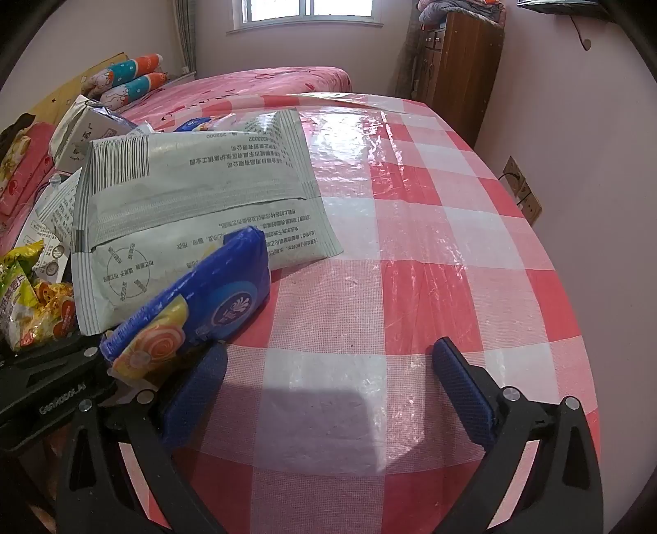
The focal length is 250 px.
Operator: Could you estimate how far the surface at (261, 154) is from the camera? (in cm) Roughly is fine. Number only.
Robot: 11
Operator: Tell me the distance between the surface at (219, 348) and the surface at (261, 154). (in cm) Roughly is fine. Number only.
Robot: 9
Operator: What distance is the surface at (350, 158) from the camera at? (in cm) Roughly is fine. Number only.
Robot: 21
